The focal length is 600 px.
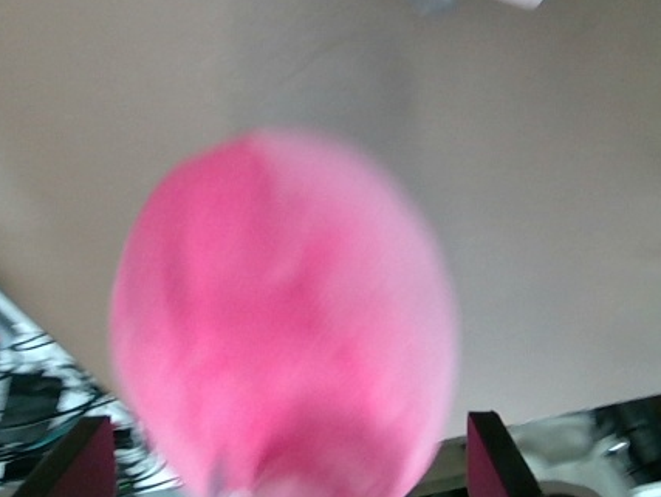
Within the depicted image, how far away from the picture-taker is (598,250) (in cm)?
82.8

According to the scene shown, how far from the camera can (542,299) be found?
0.917 metres

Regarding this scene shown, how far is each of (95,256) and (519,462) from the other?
0.638 metres

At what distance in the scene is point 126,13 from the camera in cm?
45.5

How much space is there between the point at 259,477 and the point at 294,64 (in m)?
0.358

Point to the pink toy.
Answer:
(288, 325)

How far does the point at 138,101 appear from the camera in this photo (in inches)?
20.57

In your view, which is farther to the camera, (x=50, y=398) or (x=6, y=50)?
(x=50, y=398)

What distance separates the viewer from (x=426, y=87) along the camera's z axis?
1.826ft

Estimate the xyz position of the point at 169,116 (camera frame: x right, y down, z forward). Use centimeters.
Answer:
(-14.8, -12.1, 54.1)

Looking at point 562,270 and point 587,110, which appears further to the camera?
point 562,270

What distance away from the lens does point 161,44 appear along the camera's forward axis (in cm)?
48.2

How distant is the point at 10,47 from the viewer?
464 mm

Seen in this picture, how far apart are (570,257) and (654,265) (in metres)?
0.155

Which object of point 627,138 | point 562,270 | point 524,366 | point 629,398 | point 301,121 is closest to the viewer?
point 301,121

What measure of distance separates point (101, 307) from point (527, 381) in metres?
0.798

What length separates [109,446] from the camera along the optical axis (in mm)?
150

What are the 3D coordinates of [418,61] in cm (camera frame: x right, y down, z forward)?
(8.0, -17.0, 53.1)
